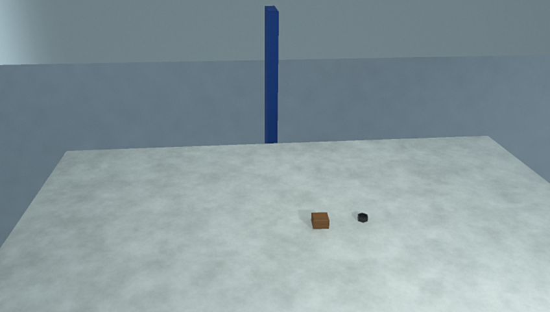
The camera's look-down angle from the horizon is 25°.
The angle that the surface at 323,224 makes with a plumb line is 1°.
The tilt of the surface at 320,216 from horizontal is 1°.
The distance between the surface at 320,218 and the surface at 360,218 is 9 centimeters.
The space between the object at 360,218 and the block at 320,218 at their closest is 6 centimeters.
